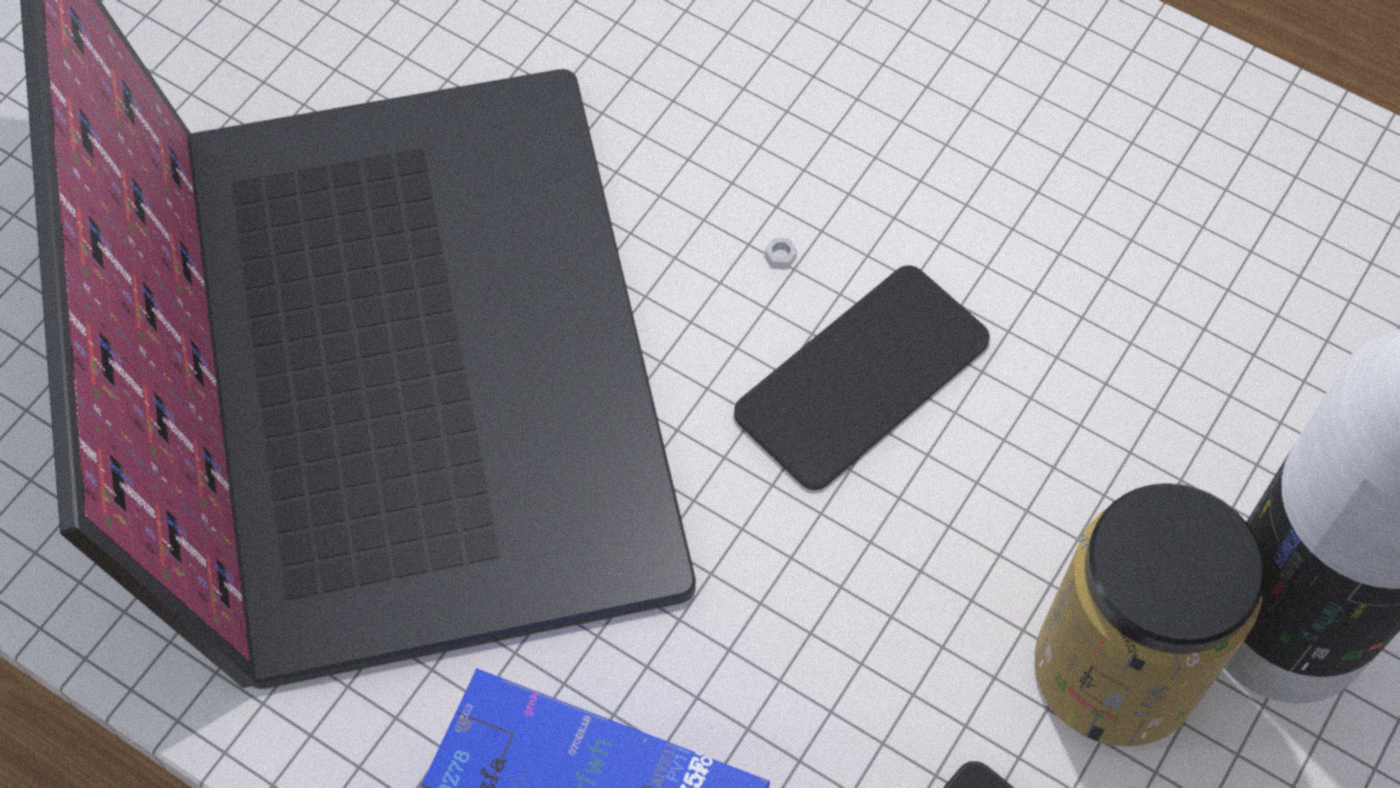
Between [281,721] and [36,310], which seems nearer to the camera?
[281,721]

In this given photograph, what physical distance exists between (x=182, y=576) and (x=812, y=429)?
34.2 cm

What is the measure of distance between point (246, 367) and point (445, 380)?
11.0cm

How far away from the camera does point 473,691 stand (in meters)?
0.894

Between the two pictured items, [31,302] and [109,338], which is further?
[31,302]

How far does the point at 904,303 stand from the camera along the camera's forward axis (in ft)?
3.581

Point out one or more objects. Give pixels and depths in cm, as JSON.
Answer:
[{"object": "laptop", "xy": [341, 365], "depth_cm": 106.6}, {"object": "jar", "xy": [1148, 613], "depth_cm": 86.2}]

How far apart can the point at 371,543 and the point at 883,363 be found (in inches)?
11.58

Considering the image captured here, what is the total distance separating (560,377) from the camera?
1.064 meters

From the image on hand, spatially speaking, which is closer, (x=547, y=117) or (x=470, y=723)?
(x=470, y=723)

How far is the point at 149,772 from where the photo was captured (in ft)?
5.492

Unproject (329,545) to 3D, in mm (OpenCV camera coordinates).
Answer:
(-193, 79, 1016)

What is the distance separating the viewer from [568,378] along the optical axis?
41.88 inches

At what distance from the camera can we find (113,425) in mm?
869

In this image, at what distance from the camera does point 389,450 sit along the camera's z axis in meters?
1.043

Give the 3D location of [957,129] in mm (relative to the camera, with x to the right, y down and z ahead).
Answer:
(153, -157, 1157)

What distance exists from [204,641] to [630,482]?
23.8 centimetres

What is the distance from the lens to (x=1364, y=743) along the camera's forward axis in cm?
98.3
